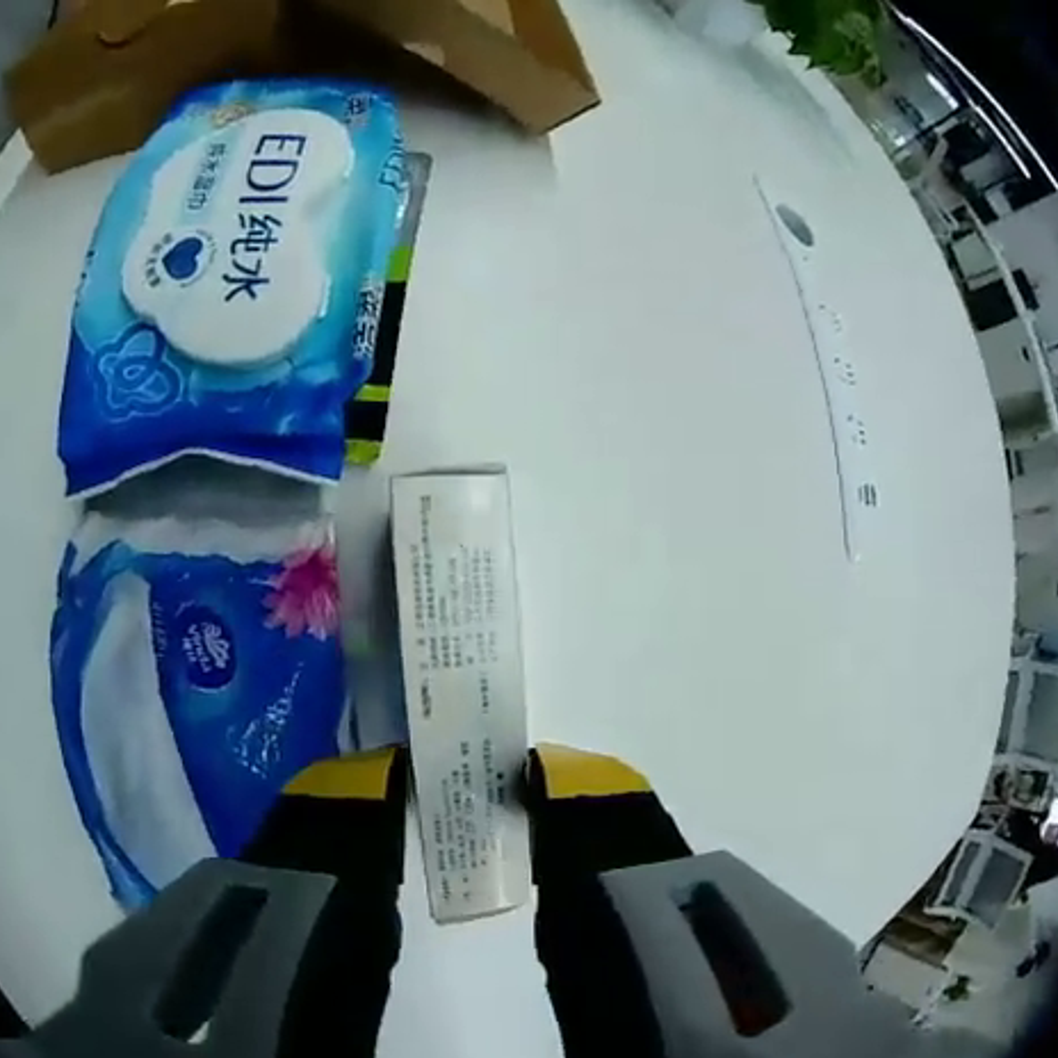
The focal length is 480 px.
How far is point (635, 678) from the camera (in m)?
0.182
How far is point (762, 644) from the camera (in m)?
0.199
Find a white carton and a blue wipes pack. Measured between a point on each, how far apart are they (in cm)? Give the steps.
White carton: pixel (450, 514), depth: about 11.3 cm
Blue wipes pack: pixel (226, 308), depth: about 12.3 cm
Gap across the image: about 9.5 cm
Depth gap = 12.3 - 11.3 = 1.0 cm
Distance = sqrt(gap across the image^2 + depth gap^2) = sqrt(9.5^2 + 1.0^2) = 9.6 cm
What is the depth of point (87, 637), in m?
0.090
